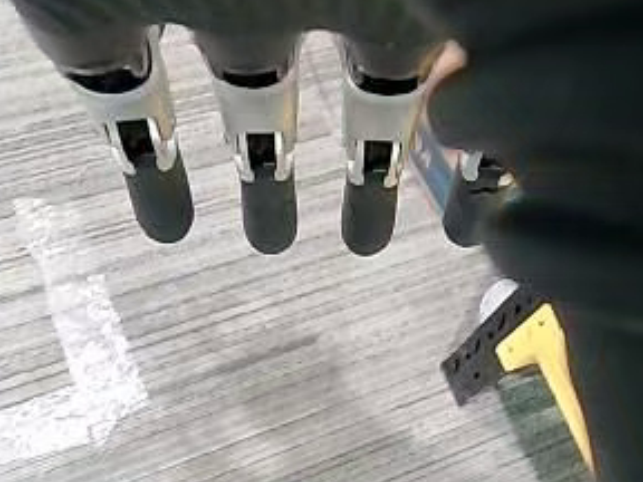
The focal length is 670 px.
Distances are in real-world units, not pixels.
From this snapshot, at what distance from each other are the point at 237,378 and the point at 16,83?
0.367 meters

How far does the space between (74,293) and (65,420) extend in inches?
4.56

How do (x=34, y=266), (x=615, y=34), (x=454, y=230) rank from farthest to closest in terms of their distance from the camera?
(x=34, y=266) → (x=454, y=230) → (x=615, y=34)

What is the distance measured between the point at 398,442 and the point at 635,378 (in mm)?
561

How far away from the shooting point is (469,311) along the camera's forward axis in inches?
25.93

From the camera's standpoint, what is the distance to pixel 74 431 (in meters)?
0.556

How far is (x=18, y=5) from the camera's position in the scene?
93 millimetres

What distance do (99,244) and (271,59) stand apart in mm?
550

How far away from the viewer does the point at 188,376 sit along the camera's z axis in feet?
1.928

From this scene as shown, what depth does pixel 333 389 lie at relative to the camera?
600mm

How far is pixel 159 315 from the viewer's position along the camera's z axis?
611 mm

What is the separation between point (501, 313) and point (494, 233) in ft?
1.557

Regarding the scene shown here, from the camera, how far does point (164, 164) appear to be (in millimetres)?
164

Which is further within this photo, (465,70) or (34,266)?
(34,266)

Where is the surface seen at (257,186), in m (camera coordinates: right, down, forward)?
(-0.016, -0.013, 0.176)

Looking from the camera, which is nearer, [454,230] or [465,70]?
[465,70]

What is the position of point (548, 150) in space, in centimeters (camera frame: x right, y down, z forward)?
(1.9, -0.7, 5.6)

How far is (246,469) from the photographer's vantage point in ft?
1.823

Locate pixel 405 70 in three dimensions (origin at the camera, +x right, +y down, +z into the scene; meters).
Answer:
(0.014, -0.027, 0.116)

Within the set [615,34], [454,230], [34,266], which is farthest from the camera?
[34,266]

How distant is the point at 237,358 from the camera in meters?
0.602

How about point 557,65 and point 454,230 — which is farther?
point 454,230

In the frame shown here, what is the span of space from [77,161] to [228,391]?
26.9cm
